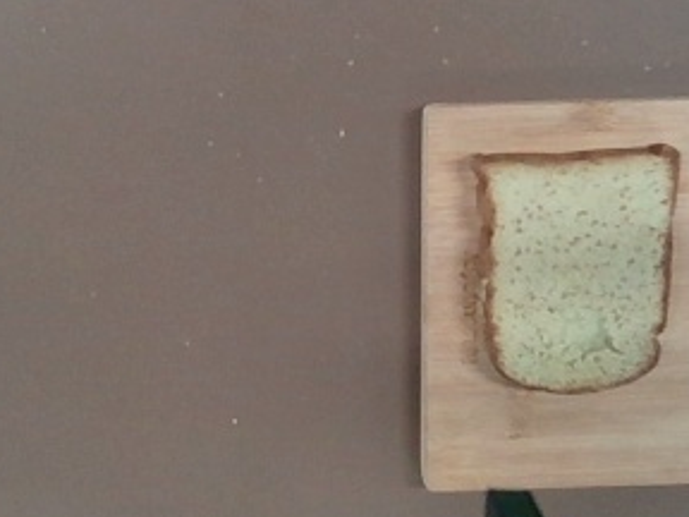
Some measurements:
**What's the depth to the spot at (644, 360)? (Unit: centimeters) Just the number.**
56.3

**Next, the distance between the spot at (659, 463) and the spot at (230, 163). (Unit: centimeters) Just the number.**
32.2

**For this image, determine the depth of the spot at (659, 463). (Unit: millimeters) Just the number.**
597

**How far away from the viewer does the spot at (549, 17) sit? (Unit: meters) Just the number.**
0.532

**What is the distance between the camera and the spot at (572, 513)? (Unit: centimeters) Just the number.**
61.2

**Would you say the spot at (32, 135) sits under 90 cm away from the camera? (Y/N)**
Y

